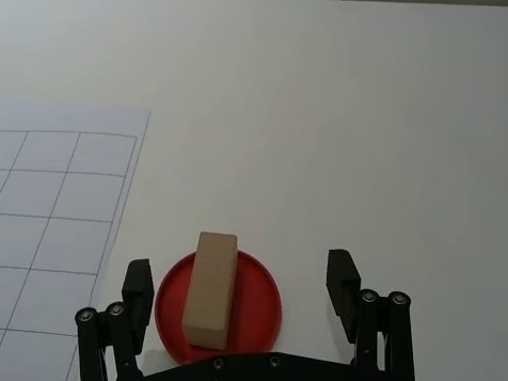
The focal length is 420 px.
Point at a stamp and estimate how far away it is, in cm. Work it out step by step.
Position in the image: (210, 288)
Edge pixels: (202, 347), (217, 232)
Apparent size = √((217 − 202)² + (347 − 232)²) = 116 px
Actual size ≈ 5.4 cm
Depth = focal length × actual size / apparent size = 420 × 5.4 / 116 = 19.6 cm
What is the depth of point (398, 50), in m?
0.348
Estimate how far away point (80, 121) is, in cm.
31.3
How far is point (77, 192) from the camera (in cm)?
27.7
